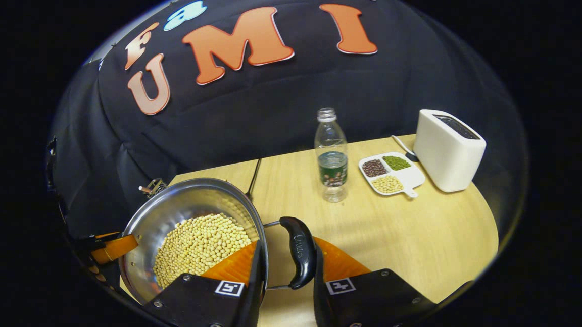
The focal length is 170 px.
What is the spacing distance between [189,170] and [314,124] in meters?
0.61

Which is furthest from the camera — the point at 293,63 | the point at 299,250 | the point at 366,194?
the point at 293,63

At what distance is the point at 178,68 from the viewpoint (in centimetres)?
37.4

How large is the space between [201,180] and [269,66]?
445mm

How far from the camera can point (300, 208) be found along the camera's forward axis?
0.29 meters

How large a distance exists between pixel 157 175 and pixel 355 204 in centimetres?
93.7

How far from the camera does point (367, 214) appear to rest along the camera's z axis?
24.4 centimetres

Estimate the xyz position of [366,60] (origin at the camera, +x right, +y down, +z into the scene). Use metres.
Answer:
(0.272, -0.417, 0.418)

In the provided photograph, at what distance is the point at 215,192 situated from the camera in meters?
0.21

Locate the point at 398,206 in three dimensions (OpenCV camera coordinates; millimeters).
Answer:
(193, 84, 233)

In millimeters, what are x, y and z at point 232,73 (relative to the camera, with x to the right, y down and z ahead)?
(-187, -340, 434)

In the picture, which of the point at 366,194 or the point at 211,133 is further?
the point at 211,133

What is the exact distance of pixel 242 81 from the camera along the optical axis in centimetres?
45.6

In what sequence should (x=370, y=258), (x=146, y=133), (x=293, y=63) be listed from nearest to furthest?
(x=370, y=258) < (x=293, y=63) < (x=146, y=133)

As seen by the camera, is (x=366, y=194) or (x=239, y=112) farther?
(x=239, y=112)

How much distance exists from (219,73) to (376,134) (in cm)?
63.3

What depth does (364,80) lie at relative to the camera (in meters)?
0.47

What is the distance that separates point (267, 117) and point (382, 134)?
464mm

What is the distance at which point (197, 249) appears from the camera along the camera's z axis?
0.17m

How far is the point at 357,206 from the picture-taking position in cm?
26.5

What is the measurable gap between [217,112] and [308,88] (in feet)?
1.09

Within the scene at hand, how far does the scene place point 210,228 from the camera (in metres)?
0.20

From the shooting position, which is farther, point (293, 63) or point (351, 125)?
point (351, 125)
